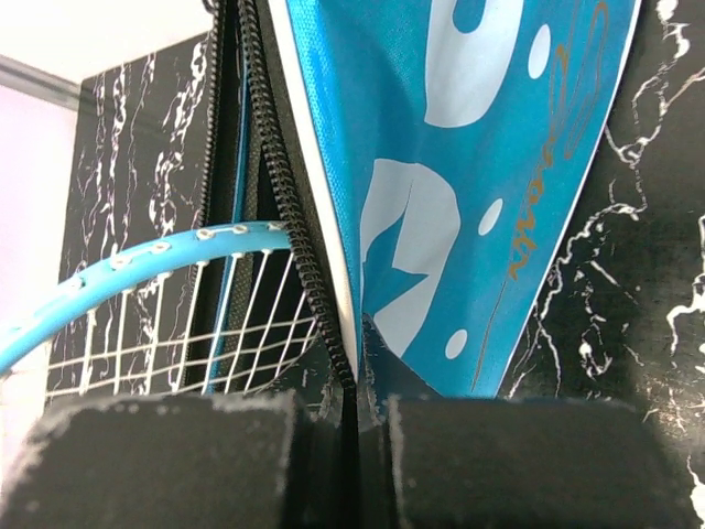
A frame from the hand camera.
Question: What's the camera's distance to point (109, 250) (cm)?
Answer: Close to 53.3 centimeters.

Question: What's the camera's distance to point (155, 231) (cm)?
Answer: Close to 47.9 centimeters.

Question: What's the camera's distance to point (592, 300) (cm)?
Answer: Close to 24.2 centimeters.

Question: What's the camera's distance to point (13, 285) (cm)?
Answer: Close to 58.9 centimeters.

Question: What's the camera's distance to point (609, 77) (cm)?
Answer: Close to 23.8 centimeters.

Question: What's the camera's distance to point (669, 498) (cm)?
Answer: Close to 3.0 centimeters.

